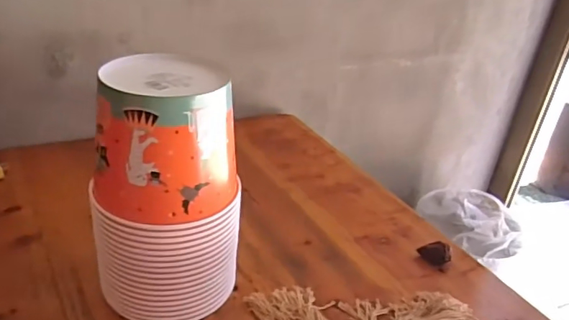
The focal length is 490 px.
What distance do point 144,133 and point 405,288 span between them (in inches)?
15.51

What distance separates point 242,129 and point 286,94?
144mm

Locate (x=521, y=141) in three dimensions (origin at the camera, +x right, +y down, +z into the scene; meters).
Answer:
(0.741, -0.059, 1.543)

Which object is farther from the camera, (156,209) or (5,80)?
(5,80)

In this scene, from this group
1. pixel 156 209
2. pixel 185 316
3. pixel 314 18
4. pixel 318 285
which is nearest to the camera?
pixel 156 209

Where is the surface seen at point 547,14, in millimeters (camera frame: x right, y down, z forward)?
(725, -404, 1358)

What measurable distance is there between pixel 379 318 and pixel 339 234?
0.508 ft

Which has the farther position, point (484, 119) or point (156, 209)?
point (484, 119)

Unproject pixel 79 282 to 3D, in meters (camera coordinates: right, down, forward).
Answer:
(-0.247, 0.147, 0.587)

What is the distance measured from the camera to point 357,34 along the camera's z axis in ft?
3.739

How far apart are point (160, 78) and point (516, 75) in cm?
124.0

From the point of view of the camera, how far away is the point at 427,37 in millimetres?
1220

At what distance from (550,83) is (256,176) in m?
1.034

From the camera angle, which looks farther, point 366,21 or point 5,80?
point 366,21

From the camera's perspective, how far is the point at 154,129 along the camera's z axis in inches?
17.68

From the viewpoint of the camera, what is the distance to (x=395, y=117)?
1.339m

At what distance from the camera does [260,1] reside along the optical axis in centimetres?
94.0

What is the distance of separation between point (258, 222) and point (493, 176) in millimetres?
1166

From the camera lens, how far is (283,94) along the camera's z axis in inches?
41.79

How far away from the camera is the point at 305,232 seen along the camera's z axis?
0.719m

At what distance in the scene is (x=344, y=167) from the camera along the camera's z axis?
2.952ft

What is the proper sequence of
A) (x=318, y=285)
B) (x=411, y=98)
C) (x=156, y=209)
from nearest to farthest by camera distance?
(x=156, y=209) → (x=318, y=285) → (x=411, y=98)

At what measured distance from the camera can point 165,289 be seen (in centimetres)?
53.2
